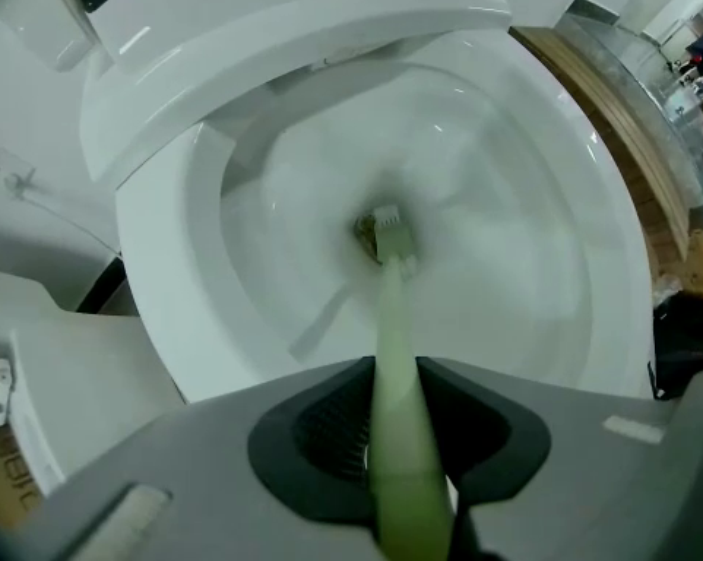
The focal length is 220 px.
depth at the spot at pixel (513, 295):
8 inches.
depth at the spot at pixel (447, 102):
7 inches.
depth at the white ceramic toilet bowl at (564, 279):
6 inches.
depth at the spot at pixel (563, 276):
6 inches.
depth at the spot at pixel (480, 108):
6 inches.
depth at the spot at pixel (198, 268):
5 inches.
